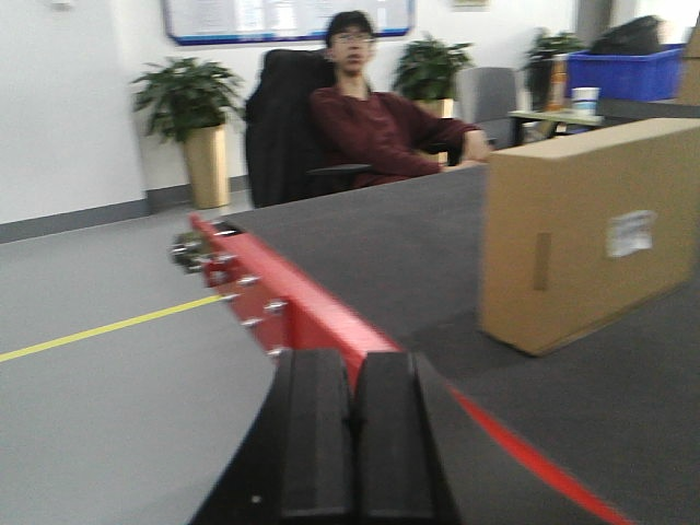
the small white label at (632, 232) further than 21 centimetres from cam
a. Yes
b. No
a. Yes
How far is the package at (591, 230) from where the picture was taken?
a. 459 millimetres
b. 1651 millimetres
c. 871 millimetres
a. 459 millimetres
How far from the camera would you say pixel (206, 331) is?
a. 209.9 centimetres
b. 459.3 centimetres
a. 209.9 centimetres
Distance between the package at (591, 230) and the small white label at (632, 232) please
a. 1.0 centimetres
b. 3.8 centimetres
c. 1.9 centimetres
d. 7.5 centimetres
d. 7.5 centimetres
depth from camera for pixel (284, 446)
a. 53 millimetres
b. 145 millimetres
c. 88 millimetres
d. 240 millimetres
c. 88 millimetres
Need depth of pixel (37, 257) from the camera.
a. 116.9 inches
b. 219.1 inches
a. 116.9 inches
